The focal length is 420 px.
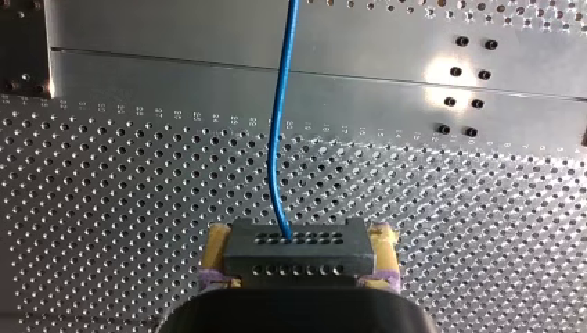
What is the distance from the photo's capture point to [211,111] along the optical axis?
416 mm

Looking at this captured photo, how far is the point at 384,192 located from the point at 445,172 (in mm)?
66

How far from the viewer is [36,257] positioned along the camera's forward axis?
1.499ft

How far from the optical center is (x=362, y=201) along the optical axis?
44.4cm

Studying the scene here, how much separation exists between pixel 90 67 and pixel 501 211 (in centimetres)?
44.6

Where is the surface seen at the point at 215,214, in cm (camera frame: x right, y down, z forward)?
(-8.6, 3.9, 44.9)

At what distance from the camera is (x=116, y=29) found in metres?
0.393

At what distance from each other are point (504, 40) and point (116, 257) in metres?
0.456

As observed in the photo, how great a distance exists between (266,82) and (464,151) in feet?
0.704

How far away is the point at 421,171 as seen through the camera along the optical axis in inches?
17.18

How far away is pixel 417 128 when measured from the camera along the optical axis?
423mm

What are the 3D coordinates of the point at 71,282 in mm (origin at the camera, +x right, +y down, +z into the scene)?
(-249, 116, 466)

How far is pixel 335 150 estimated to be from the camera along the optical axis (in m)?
0.428

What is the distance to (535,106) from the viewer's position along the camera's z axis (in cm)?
41.8

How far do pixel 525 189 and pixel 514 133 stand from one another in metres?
0.063

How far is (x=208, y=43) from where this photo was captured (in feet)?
1.304

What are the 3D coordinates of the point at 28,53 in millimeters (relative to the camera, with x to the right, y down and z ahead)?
(-252, -118, 394)

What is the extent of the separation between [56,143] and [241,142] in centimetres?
18.7
